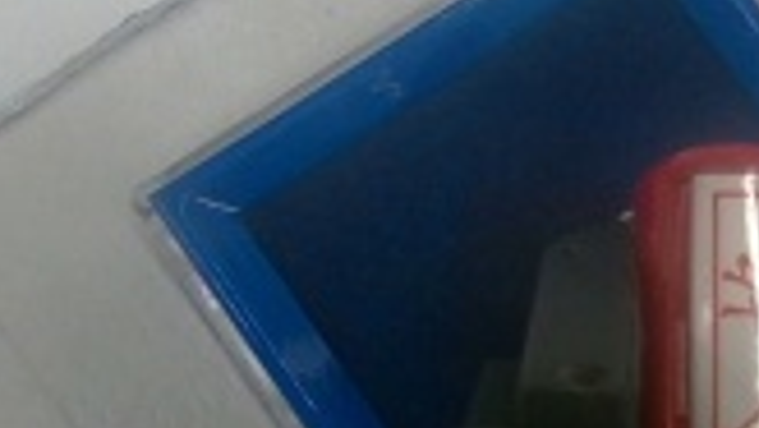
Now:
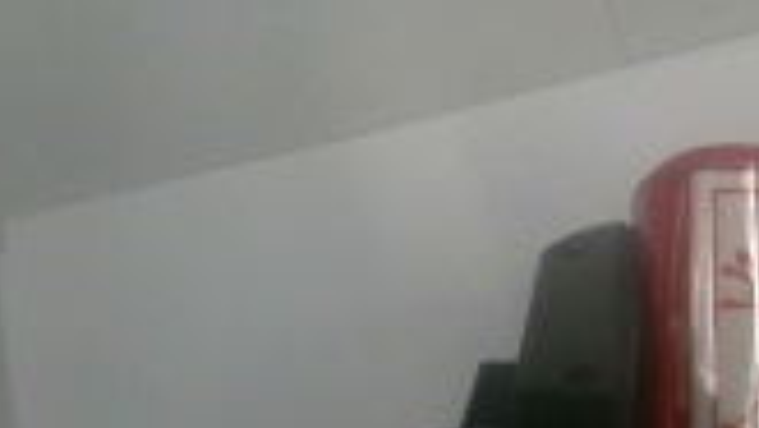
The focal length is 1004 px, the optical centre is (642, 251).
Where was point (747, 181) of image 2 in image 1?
moved
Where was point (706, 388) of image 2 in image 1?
moved
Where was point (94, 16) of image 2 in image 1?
out of view
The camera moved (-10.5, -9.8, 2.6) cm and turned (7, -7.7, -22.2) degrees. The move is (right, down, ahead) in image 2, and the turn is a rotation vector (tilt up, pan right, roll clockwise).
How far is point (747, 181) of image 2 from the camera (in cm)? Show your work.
Same point in image 1: it moved, so can't triangulate
Depth by eye ≈ 9.5 cm
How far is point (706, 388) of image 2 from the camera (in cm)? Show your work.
Same point in image 1: it moved, so can't triangulate
Depth by eye ≈ 8.9 cm
